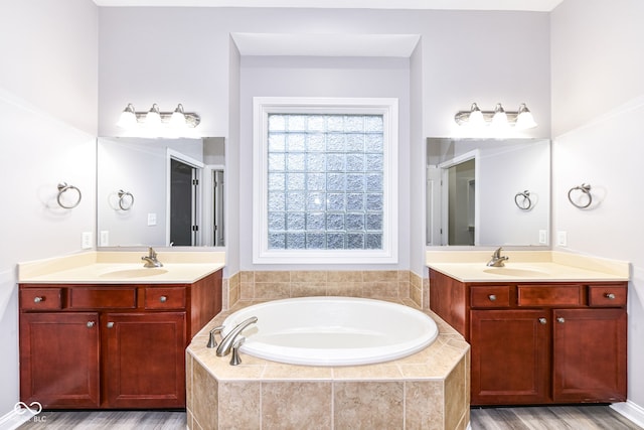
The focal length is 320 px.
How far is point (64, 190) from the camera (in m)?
2.114
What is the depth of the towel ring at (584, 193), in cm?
220.9
